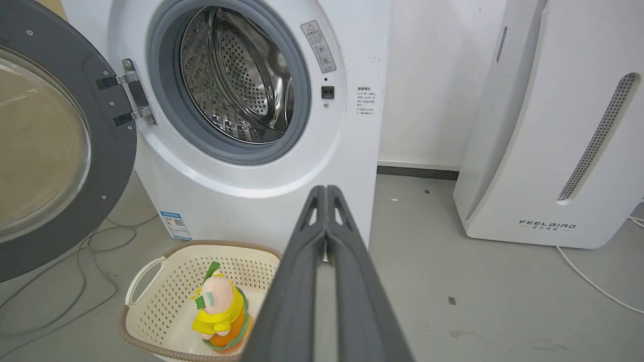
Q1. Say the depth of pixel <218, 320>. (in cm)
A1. Pixel <218, 320> sits about 46 centimeters away.

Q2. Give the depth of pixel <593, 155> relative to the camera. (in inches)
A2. Roughly 20 inches.

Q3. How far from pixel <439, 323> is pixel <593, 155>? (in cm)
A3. It's about 51 centimeters.

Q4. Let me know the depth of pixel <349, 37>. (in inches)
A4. Pixel <349, 37> sits about 15 inches away.

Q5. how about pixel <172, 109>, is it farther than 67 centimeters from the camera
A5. no

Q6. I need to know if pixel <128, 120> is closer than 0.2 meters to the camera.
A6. no

